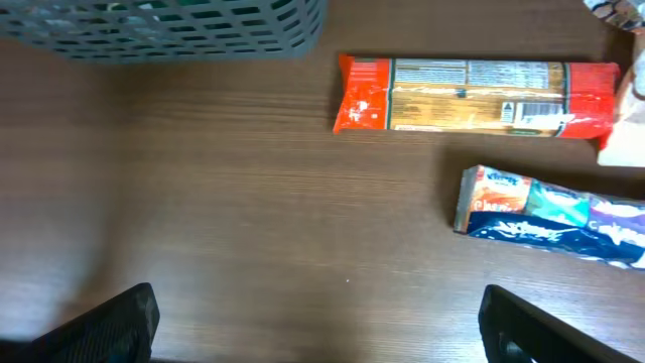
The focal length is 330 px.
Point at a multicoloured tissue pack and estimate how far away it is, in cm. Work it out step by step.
Position in the image: (518, 210)
Edge pixels: (547, 249), (560, 187)
Span in pixels = sqrt((560 - 547)^2 + (249 - 187)^2) = 63 px
True span: about 6.2 cm
Depth = focal length * true span / span in pixels = 330 * 6.2 / 63 = 32.5 cm
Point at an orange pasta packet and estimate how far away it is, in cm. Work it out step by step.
Position in the image: (500, 97)
Edge pixels: (345, 94), (613, 102)
Span in pixels = sqrt((613 - 345)^2 + (102 - 94)^2) = 268 px
True span: about 27.6 cm
Depth = focal length * true span / span in pixels = 330 * 27.6 / 268 = 34.0 cm
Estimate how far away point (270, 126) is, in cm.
41.6
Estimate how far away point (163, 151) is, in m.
0.434
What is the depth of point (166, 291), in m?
0.423
